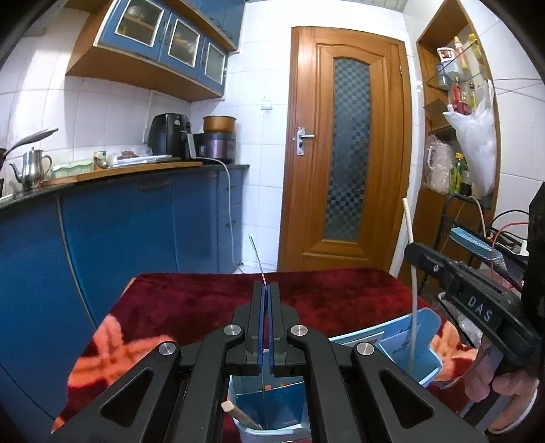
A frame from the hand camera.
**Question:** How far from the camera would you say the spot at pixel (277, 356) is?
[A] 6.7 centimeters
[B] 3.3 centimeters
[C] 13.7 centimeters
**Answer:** A

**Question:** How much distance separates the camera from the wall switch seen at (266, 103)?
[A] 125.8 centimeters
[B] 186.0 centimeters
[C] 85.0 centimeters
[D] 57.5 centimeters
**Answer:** A

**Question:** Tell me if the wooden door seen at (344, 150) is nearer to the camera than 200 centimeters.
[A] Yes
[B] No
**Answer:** A

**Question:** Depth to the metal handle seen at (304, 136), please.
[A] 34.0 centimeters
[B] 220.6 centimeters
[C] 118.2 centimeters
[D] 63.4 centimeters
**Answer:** C

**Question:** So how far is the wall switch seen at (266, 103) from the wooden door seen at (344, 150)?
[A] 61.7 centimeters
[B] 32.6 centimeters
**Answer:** A

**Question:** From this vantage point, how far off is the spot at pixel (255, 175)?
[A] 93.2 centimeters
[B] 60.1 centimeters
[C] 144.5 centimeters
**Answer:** C

